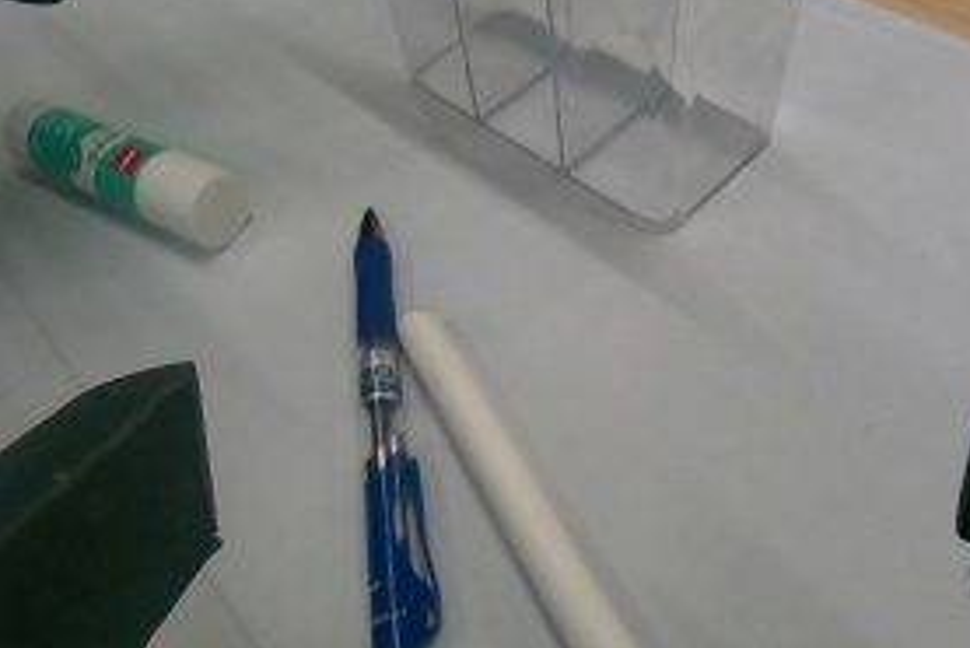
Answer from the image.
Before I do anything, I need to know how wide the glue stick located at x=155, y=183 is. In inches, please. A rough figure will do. 1 in
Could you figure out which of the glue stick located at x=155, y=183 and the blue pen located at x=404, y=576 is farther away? The glue stick
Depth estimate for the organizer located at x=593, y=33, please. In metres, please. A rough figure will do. 0.20 m
